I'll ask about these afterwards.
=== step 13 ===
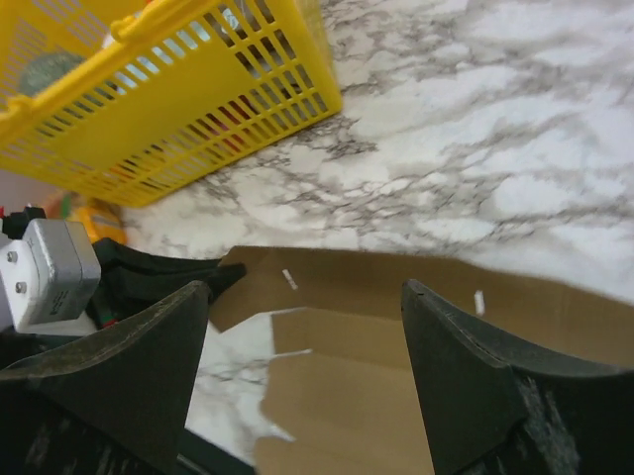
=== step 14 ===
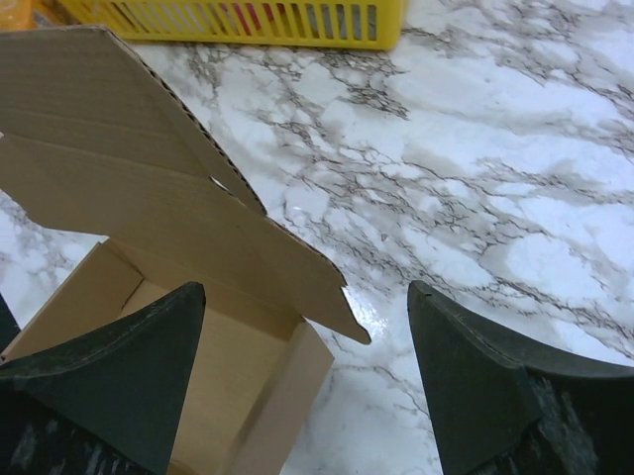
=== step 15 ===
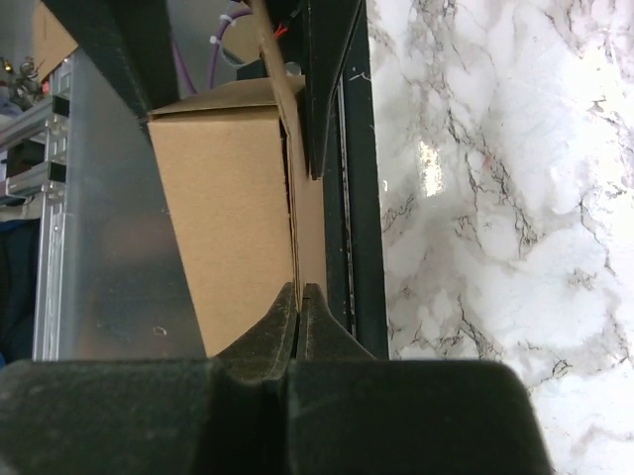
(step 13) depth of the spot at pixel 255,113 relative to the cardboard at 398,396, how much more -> Depth difference is 108 mm.
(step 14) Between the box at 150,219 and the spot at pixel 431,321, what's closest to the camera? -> The spot at pixel 431,321.
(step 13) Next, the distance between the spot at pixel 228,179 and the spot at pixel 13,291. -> ~391 mm
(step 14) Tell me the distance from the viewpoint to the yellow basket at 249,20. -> The yellow basket at 249,20 sits about 384 mm away.
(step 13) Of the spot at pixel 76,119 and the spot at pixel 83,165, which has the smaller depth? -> Should be the spot at pixel 76,119.
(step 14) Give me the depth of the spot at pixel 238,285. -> 199 mm or so.
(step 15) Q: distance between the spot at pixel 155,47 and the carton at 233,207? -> Best guess: 65 mm.
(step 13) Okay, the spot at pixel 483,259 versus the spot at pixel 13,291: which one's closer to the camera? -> The spot at pixel 13,291, by the look of it.
